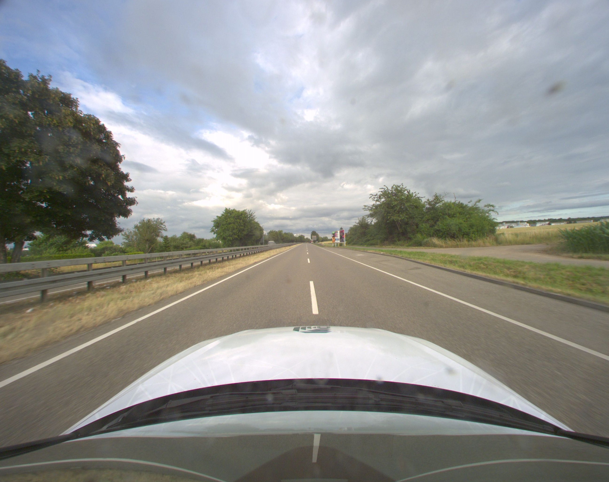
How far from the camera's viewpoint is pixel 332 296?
6169mm

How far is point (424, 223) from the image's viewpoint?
3011 cm

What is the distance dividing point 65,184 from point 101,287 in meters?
11.5

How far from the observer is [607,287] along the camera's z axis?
620 cm

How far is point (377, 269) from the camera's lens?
11857mm

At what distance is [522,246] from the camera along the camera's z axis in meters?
18.5

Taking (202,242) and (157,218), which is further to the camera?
(202,242)

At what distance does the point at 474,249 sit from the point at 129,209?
95.7 ft

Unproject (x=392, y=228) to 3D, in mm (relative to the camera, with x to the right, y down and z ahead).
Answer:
(15049, -2010, 40908)

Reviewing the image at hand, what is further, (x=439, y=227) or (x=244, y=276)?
(x=439, y=227)

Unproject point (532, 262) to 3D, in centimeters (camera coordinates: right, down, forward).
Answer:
(924, 93, 942)

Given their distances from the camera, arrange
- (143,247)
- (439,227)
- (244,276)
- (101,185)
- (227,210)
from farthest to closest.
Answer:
(227,210)
(143,247)
(439,227)
(101,185)
(244,276)

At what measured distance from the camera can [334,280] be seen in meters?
8.74

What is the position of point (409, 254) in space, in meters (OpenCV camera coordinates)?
(8.08, 1.19, 18.20)

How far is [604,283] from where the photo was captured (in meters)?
6.42

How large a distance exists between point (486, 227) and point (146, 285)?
27726 millimetres

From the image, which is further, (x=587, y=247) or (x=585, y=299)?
(x=587, y=247)

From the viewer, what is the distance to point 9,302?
20.2 ft

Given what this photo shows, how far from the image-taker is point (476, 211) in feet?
90.4

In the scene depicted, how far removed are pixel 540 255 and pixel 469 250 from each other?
5284 millimetres

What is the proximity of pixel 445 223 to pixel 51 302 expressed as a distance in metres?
29.9

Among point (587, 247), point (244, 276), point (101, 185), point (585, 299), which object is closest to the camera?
point (585, 299)

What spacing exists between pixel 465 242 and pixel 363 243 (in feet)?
105
